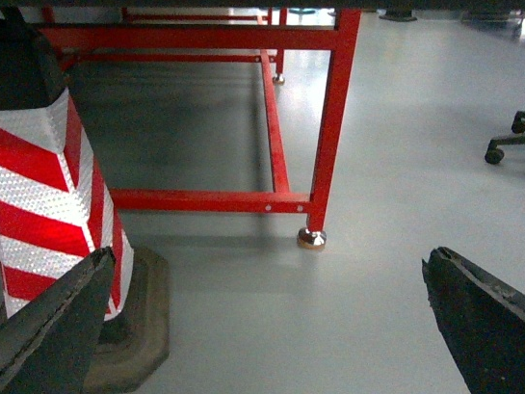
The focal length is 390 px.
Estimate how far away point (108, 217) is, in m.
0.75
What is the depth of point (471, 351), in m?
0.08
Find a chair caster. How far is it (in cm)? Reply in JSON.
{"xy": [309, 240], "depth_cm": 103.8}
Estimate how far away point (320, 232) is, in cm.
103.6
